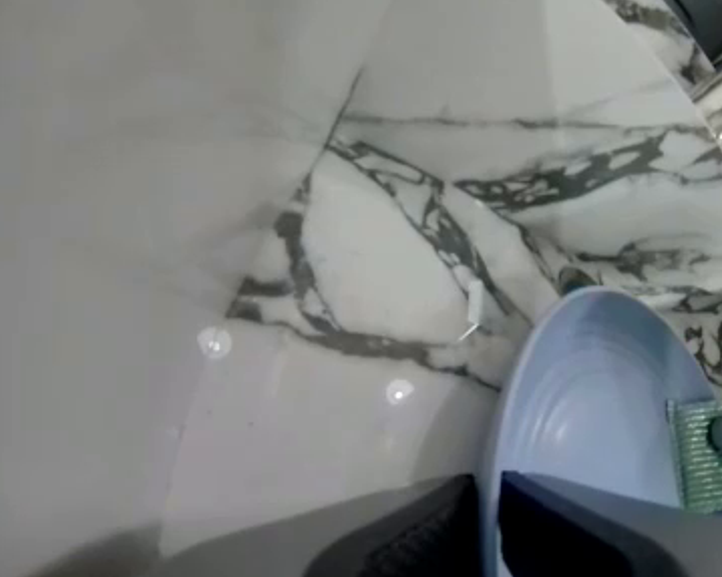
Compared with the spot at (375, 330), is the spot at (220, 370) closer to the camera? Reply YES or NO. YES.
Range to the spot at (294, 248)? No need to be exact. ~13 cm.
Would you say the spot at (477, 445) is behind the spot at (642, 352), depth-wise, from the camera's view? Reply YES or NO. NO.
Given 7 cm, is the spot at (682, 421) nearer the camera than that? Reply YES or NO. NO.
